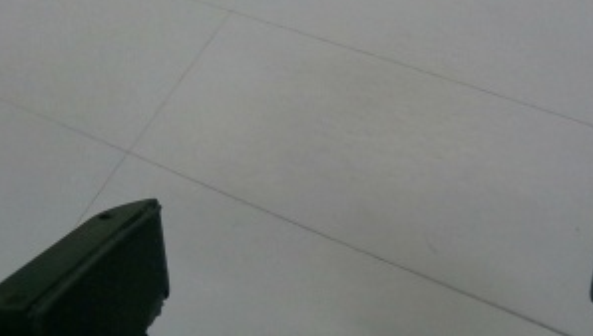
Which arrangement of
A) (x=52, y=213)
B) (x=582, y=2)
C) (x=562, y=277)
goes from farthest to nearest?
(x=582, y=2)
(x=52, y=213)
(x=562, y=277)

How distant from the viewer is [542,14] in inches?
8.46

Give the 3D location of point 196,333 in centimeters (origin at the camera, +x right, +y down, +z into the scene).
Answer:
(-3.7, 6.2, 16.3)

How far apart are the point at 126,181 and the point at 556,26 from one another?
0.220 metres

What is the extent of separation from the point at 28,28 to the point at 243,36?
0.117 meters

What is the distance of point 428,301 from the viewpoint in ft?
0.516

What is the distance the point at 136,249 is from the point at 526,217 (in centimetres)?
15.0

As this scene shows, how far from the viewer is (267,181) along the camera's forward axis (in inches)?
7.43

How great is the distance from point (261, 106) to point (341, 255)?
8.1 cm

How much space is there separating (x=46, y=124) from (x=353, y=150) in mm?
145

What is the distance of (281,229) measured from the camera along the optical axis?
17.8 centimetres

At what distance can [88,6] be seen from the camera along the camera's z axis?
9.87 inches

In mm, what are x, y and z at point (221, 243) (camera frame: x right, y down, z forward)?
(-30, 31, 178)

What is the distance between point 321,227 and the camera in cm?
17.6

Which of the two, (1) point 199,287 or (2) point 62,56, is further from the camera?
(2) point 62,56

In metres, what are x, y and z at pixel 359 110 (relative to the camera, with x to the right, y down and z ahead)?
(0.029, -0.027, 0.200)

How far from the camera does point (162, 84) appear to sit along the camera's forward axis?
8.67 inches

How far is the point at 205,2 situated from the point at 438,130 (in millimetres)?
142

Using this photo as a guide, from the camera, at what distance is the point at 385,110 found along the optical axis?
0.652 feet

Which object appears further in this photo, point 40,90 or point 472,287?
point 40,90

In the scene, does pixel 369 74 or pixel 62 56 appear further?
pixel 62 56

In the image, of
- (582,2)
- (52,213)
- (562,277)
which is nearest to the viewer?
(562,277)

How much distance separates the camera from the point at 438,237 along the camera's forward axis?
168 millimetres
